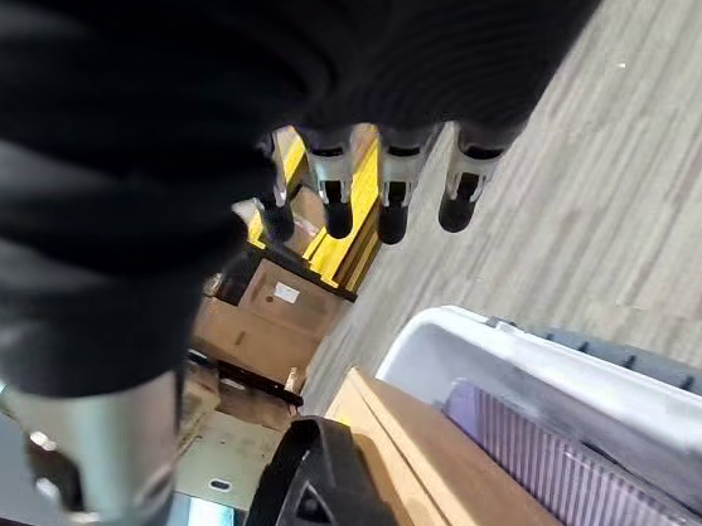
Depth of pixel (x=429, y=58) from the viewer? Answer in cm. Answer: About 7.3 cm.
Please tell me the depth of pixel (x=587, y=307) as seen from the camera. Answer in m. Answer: About 0.793 m.
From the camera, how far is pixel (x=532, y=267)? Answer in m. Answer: About 0.955 m.
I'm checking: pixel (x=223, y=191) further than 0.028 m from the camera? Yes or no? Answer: Yes.
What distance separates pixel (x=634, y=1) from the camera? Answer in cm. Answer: About 110.0 cm.
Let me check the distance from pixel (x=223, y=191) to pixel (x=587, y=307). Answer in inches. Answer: About 34.9 in.
